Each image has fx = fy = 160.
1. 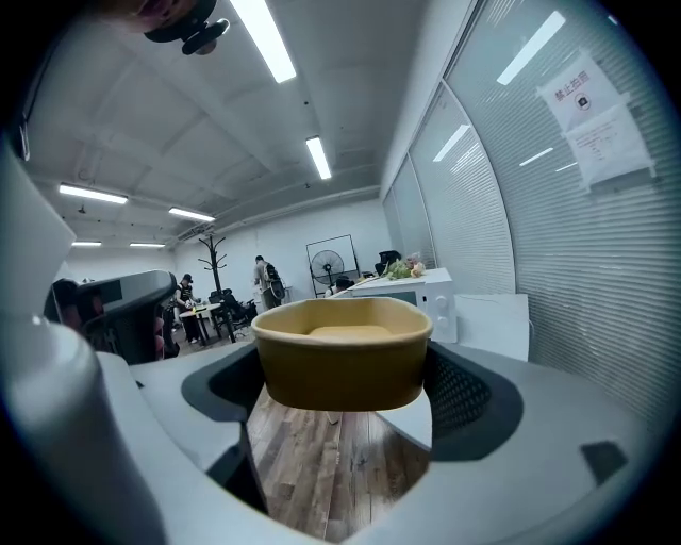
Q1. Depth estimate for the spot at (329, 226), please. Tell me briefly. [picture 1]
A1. Around 4.74 meters.

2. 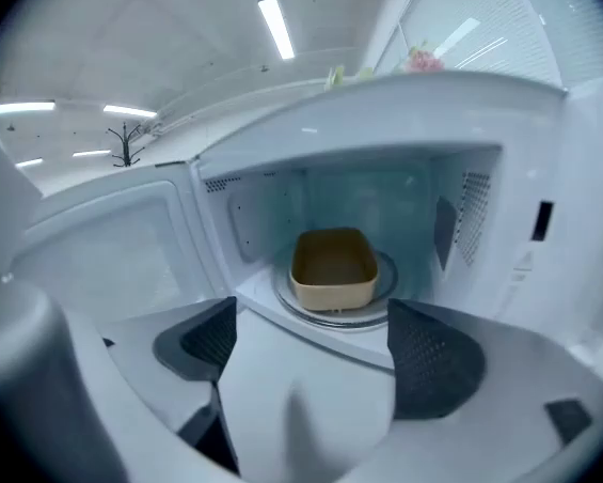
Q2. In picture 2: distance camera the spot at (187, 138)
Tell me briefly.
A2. Its depth is about 3.76 meters.

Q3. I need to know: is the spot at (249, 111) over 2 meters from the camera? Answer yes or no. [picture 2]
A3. yes

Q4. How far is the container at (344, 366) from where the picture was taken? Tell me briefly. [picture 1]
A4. About 0.08 meters.

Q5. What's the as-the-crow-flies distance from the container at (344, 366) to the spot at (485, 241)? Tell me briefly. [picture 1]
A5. Looks like 1.60 meters.

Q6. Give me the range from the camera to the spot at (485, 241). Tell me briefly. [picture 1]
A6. It's 1.08 meters away.

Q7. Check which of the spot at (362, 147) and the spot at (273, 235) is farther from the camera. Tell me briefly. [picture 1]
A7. The spot at (273, 235) lies farther out.

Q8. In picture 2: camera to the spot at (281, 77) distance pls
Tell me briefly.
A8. 2.61 meters.

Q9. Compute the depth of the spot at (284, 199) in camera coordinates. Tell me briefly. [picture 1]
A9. That's 4.50 meters.

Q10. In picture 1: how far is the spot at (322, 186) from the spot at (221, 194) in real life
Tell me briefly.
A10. Looks like 3.21 meters.

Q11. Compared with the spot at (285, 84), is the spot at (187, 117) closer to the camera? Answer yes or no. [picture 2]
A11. no

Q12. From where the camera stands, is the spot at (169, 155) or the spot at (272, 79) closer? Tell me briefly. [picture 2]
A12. Should be the spot at (272, 79).

